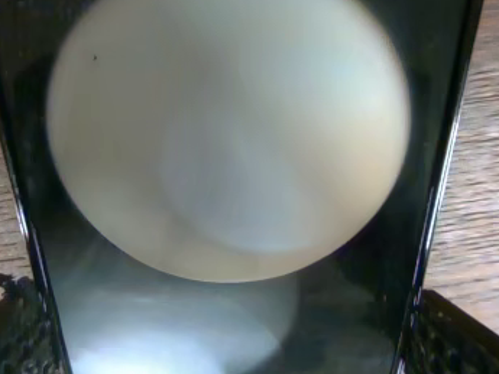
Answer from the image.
Looking at the wrist camera feed, what's the up/down separation between the phone and the gripper's pointing line?
Move 0.5 centimeters down.
How far must the arm move sideways so the gripper is aligned with the phone?
It's 1.2 centimeters right.
Looking at this photo, what's the depth of the phone?
About 9.6 centimeters from the camera.
